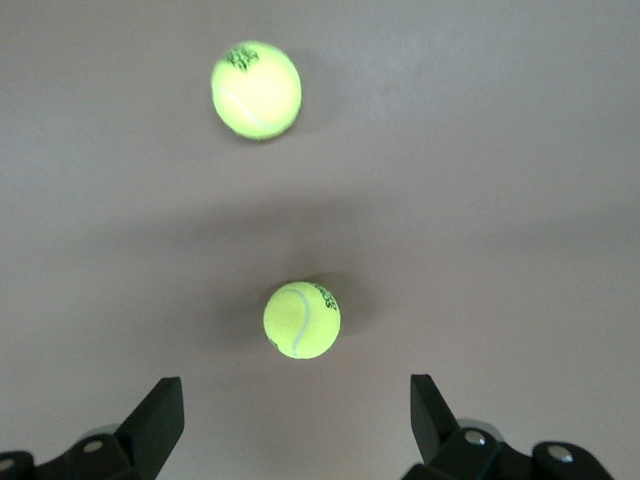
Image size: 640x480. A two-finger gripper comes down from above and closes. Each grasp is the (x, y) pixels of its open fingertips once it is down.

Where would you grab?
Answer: [[233, 145], [286, 39]]

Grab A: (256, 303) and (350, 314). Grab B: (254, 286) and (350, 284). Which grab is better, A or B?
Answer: A

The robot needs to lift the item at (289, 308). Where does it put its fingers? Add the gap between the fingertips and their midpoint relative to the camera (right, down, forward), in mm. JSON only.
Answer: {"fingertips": [[254, 306], [350, 323]], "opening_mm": 87, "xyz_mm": [-18, 66, 346]}

